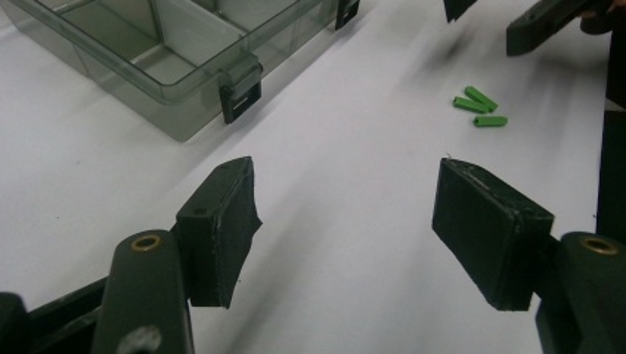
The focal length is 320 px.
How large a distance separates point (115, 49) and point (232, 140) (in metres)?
0.091

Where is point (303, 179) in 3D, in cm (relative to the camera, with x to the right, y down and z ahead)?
(-0.4, 0.2, 16.7)

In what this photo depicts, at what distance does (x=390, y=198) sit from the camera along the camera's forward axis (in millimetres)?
172

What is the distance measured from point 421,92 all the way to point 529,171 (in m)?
0.086

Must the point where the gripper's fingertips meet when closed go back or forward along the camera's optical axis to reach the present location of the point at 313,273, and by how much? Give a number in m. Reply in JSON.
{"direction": "forward", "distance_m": 0.031}

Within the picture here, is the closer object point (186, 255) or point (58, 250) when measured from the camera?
point (186, 255)

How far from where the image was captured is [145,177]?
151mm

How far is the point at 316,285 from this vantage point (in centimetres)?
14.1

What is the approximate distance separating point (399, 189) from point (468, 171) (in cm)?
10.1

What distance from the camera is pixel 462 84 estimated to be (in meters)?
0.234

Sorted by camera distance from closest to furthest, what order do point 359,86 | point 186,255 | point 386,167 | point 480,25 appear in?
1. point 186,255
2. point 386,167
3. point 359,86
4. point 480,25

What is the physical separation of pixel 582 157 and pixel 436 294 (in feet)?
0.531

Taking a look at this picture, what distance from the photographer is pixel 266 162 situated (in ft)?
0.550

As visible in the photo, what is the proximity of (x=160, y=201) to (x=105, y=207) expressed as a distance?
0.022m

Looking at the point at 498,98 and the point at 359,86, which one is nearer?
the point at 359,86

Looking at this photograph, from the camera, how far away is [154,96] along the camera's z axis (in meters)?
0.132

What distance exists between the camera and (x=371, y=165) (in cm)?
18.0

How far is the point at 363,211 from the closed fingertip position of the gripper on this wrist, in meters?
0.056

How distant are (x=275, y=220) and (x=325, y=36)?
0.148m

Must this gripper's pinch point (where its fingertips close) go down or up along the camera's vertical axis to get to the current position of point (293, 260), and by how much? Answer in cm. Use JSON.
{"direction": "down", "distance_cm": 3.1}

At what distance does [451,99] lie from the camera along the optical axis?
0.223 m

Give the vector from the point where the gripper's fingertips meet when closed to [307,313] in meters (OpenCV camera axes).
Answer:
(-0.012, 0.051, 0.022)

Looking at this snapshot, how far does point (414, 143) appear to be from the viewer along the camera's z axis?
0.195 m

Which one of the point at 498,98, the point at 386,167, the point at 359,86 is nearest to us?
the point at 386,167

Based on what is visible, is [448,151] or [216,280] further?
[448,151]

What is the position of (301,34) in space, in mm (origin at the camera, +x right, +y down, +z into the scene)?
(-6, -89, 201)

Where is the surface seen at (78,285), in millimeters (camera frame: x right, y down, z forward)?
(-90, 43, 123)
